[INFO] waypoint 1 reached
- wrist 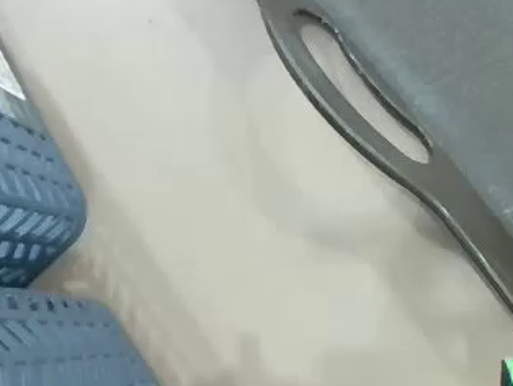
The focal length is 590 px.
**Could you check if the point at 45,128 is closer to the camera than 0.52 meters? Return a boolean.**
True

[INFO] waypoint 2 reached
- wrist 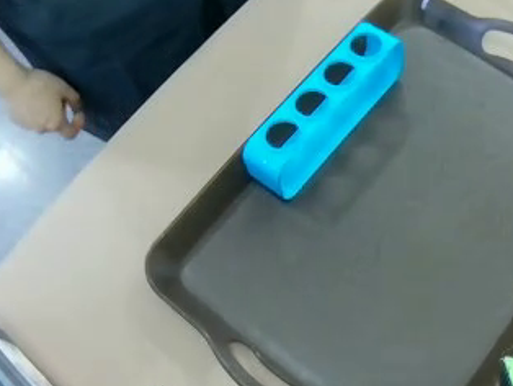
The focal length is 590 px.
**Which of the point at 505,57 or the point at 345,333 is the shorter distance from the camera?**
point at 345,333

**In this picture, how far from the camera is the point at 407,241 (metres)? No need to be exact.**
0.48

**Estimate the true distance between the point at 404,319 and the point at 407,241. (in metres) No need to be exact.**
0.07

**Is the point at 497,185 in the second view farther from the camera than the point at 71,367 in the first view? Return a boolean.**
True

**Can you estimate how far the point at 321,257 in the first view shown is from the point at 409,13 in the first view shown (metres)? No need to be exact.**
0.11

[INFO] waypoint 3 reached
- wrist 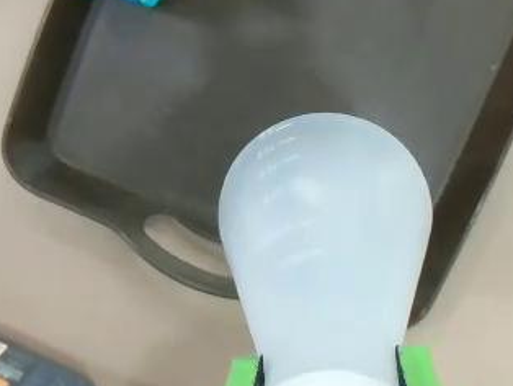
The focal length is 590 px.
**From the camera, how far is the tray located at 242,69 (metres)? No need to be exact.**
0.36

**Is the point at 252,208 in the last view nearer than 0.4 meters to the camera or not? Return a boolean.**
True

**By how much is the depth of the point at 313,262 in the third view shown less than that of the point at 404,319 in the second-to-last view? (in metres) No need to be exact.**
0.30

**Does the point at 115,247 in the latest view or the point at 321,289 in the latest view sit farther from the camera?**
point at 115,247 in the latest view

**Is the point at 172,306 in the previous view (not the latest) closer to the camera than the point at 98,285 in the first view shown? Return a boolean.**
False

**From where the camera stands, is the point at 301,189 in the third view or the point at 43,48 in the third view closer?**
point at 301,189 in the third view

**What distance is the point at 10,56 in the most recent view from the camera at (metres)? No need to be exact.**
0.36

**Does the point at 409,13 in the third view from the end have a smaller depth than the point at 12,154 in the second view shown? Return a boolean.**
True

